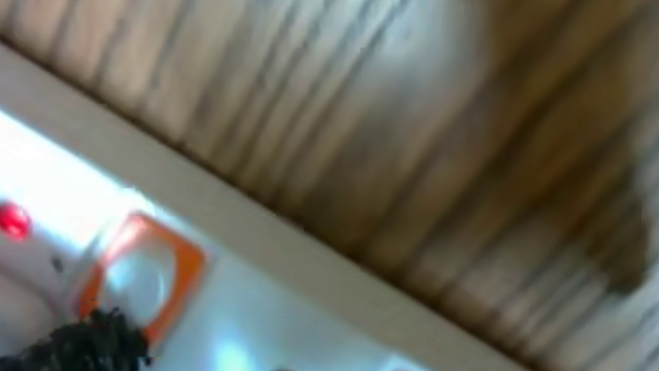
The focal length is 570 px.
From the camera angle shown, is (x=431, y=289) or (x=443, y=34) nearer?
(x=443, y=34)

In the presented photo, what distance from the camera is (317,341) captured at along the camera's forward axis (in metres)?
0.10

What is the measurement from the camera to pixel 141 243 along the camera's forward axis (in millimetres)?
103

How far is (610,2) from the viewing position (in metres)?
0.09

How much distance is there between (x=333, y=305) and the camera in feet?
0.34

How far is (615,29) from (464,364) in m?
0.07

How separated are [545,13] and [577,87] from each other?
0.046 feet

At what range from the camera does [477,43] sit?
0.307 ft

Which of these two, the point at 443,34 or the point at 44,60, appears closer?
the point at 443,34

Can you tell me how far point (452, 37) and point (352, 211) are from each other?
0.04 metres

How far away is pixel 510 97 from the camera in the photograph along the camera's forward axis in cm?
9.6

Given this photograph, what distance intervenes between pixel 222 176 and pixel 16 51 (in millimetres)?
46

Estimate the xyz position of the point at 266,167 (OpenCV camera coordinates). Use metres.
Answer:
(-0.012, -0.004, 0.114)

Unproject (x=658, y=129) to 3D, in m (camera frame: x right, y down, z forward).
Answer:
(0.057, -0.009, 0.091)

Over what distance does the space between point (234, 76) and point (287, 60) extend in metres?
0.01

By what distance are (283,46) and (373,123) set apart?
21 mm

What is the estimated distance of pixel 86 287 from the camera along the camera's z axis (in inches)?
4.13

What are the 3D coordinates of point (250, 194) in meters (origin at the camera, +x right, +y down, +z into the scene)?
(-0.015, 0.002, 0.117)

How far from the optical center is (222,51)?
107mm

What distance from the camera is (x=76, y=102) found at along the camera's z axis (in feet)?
0.37
